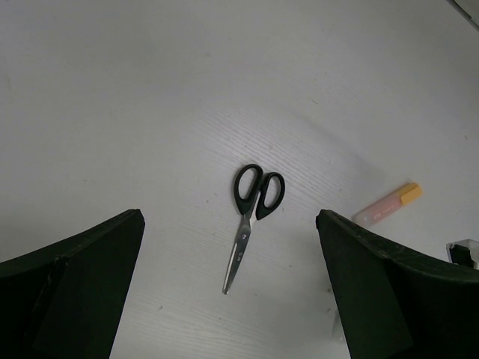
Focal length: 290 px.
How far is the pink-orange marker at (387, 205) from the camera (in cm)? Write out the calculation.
Real size ≈ 2.6 cm
Endpoints: (382, 197), (392, 213)
Size in pixels = √((392 − 382)² + (213 − 197)²) = 19 px
Depth = focal length × real size ÷ size in pixels = 290 × 2.6 ÷ 19 = 39.7 cm
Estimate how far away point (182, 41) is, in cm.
32.7
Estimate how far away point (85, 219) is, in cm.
29.8
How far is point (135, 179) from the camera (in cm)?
31.3
